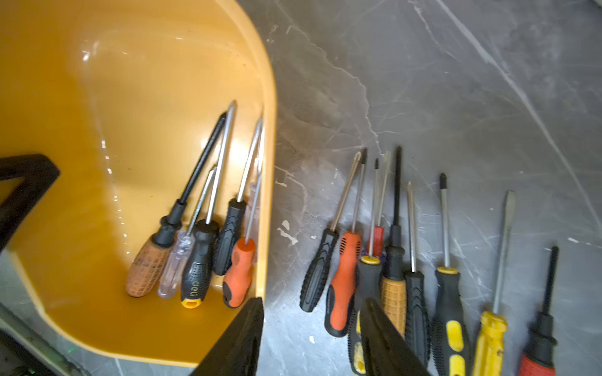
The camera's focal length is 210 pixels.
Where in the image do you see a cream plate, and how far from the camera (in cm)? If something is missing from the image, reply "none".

none

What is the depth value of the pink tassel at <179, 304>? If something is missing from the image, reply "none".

none

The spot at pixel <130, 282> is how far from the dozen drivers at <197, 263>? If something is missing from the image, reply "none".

6.4 centimetres

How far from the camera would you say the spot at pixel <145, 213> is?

20.0 centimetres

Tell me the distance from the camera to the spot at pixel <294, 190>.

21.2 centimetres

